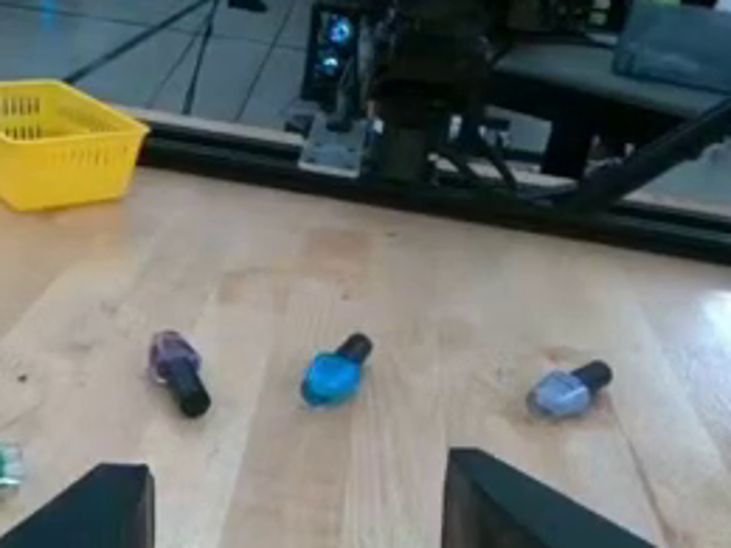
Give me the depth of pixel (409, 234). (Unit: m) 0.712 m
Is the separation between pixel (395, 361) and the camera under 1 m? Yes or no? yes
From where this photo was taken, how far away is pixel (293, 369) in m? 0.488 m
